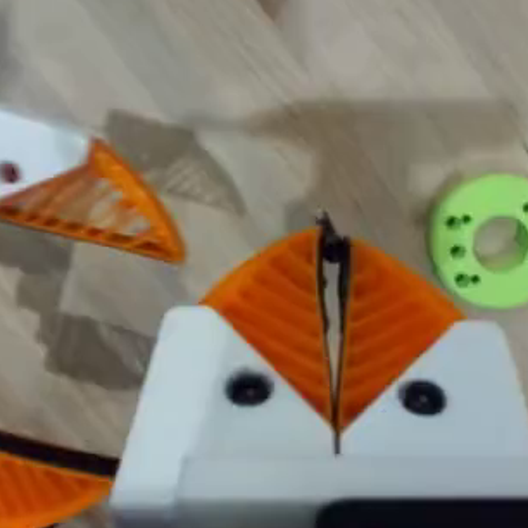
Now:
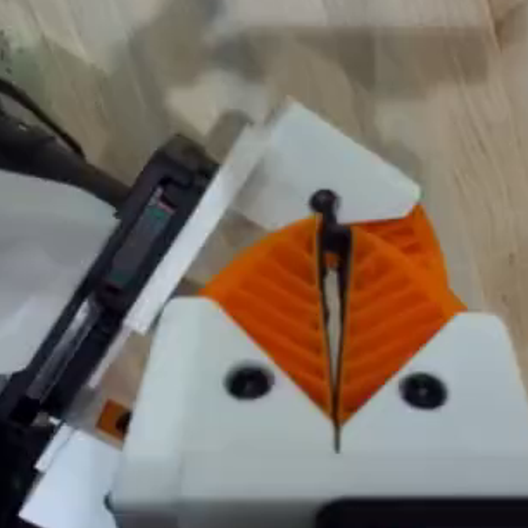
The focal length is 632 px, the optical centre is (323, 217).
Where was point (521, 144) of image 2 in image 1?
[325, 98]
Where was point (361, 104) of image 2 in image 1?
[166, 108]
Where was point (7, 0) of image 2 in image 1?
out of view
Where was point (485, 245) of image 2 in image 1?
[328, 202]
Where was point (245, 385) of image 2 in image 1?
on the gripper
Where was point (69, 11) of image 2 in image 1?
out of view
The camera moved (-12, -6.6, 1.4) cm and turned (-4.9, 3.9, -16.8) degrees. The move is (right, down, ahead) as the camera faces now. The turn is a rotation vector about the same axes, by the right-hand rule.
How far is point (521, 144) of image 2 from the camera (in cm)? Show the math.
Match in image 1: (325, 98)
Lens distortion: small
Corrected for the turn = (325, 98) rotated by (4.9, -3.9, 16.8) degrees = (325, 41)
Disparity in x = 325 - 521 = -196 px
Pixels from centre = 325 - 323 = 2 px
Depth = (focal length × move right - pixels from centre × move ahead) / disparity = (632 × (-12) - 2 × 1.4) / (-196) = (-7584 - 2.8) / (-196) = -7586.8 / (-196) = 38.7 cm
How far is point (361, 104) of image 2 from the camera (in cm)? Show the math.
Match in image 1: (166, 108)
Lens distortion: small
Corrected for the turn = (166, 108) rotated by (4.9, -3.9, 16.8) degrees = (164, 0)
Disparity in x = 164 - 361 = -197 px
Pixels from centre = 164 - 323 = -159 px
Depth = (focal length × move right - pixels from centre × move ahead) / disparity = (632 × (-12) - (-159) × 1.4) / (-197) = (-7584 - (-222.6)) / (-197) = -7361.4 / (-197) = 37.4 cm
